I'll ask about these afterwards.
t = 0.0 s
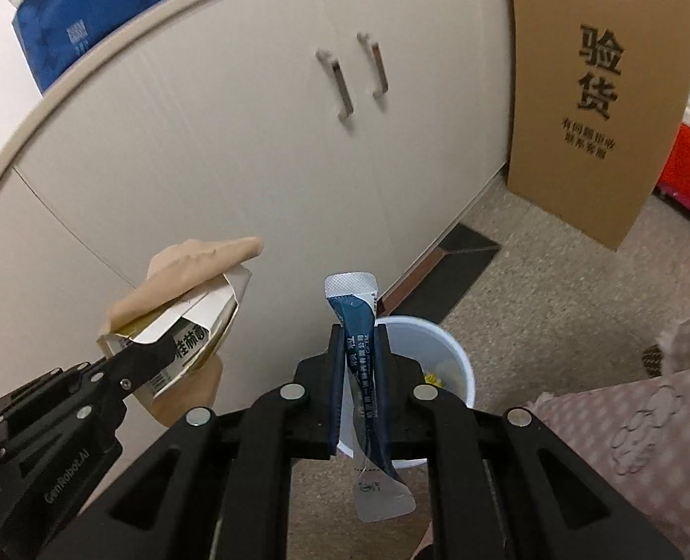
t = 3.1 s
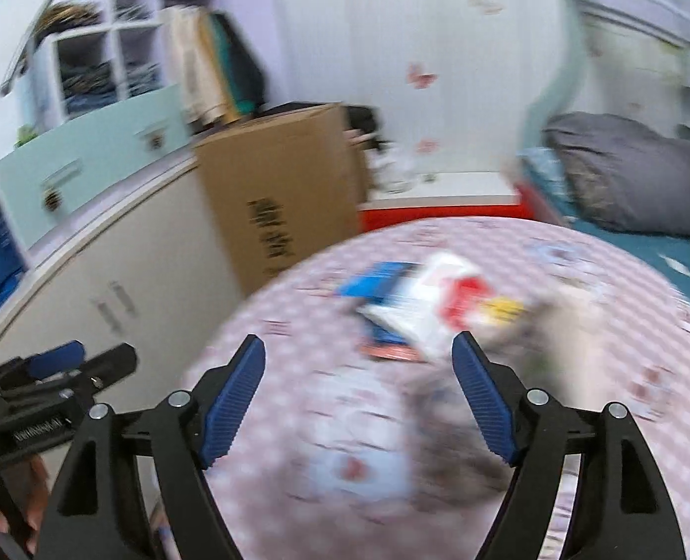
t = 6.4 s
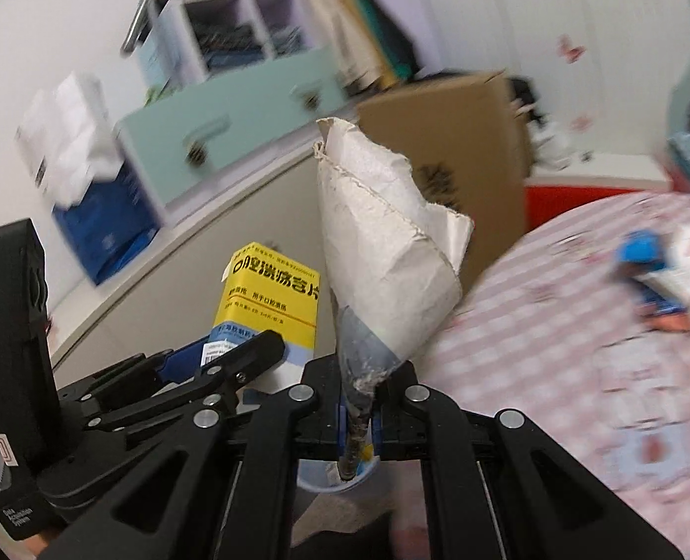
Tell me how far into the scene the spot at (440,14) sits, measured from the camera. about 36.6 inches
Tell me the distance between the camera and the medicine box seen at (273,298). about 7.1 inches
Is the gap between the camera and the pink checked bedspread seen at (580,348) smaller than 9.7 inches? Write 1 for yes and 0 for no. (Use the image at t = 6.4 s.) 1
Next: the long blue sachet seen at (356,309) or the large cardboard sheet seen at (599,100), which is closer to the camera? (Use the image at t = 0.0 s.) the long blue sachet
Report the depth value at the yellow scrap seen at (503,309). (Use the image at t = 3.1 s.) about 8.2 inches
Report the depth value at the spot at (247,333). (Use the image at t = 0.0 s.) about 19.1 inches
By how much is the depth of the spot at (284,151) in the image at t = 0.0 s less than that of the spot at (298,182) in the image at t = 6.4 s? 16.1 inches
